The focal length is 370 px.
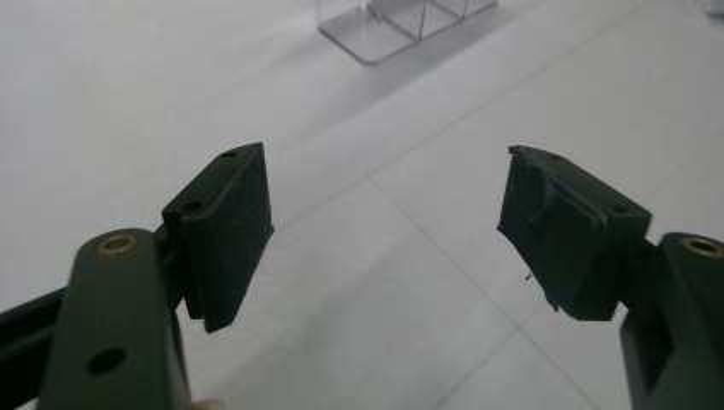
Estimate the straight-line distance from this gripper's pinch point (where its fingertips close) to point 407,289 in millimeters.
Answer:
59

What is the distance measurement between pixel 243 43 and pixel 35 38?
5.34 inches

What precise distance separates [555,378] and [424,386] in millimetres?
47

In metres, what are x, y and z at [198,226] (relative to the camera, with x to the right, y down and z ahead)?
(-0.033, 0.004, 0.075)

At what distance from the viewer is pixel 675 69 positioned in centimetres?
22.5

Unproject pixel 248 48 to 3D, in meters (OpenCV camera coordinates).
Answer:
(-0.073, -0.101, 0.238)

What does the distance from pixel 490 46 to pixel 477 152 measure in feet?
0.308

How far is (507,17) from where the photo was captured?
0.844ft

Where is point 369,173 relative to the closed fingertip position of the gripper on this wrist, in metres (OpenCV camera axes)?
(-0.001, -0.011, 0.075)

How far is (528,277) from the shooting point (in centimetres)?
15.0

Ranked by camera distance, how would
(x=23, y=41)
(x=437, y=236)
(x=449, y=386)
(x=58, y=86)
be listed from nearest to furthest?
(x=449, y=386)
(x=437, y=236)
(x=58, y=86)
(x=23, y=41)

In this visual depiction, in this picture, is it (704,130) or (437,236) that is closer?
(437,236)

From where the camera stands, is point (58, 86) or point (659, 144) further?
point (58, 86)

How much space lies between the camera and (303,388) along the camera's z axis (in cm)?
13.0

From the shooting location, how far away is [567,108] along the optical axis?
0.207 m

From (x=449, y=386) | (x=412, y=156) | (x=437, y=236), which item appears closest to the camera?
(x=449, y=386)

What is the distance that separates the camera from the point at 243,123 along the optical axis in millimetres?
201

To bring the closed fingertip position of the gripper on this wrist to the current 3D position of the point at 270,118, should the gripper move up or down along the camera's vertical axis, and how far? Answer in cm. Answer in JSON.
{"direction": "up", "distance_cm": 4.3}

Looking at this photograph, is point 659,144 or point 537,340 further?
point 659,144

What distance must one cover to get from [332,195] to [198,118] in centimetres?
9.1

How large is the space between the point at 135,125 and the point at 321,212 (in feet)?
0.384

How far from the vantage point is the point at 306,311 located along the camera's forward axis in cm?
14.4

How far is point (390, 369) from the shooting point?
0.133m

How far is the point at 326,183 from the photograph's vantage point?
0.587 ft

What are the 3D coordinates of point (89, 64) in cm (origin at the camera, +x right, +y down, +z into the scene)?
(-16.8, -8.7, 22.7)

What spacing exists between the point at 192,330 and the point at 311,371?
4.8 centimetres

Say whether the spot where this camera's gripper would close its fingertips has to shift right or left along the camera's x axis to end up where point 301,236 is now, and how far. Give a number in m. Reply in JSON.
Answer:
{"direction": "left", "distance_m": 0.031}
